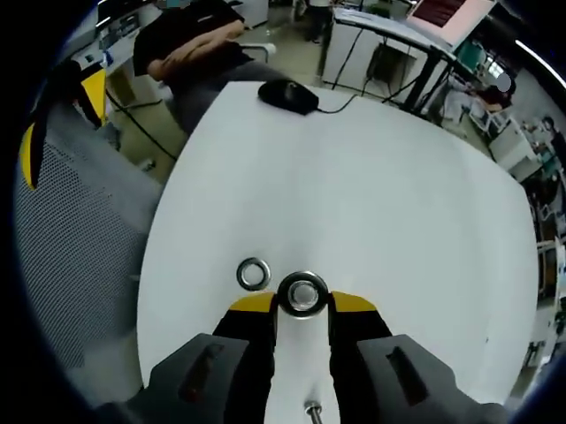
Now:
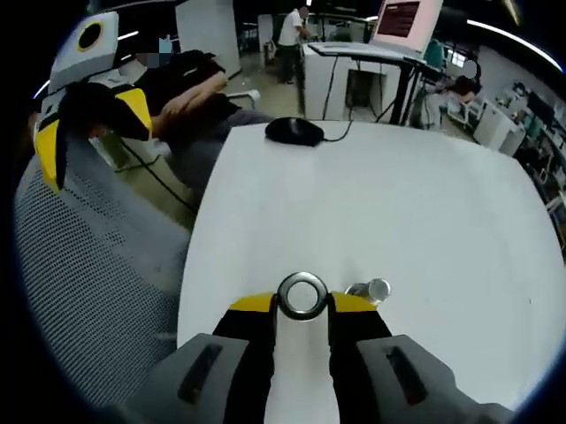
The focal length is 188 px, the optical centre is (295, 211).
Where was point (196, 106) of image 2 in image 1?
[203, 53]
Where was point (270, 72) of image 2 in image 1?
[297, 28]
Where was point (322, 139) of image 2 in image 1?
[316, 109]
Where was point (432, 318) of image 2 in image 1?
hidden
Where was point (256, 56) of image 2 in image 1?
[288, 9]
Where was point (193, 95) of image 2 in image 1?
[202, 42]
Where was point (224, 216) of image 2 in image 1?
[196, 176]
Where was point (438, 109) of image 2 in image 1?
[460, 108]
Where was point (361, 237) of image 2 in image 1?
[324, 223]
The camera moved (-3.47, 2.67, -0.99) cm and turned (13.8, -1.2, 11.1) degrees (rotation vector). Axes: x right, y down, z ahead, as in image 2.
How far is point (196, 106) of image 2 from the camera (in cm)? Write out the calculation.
In image 1: (203, 53)
Lens distortion: too large to triangulate
Depth by eye ≈ 64.9 cm
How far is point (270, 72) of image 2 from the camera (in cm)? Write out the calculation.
In image 1: (297, 28)
Lens distortion: too large to triangulate
Depth by eye ≈ 330.5 cm
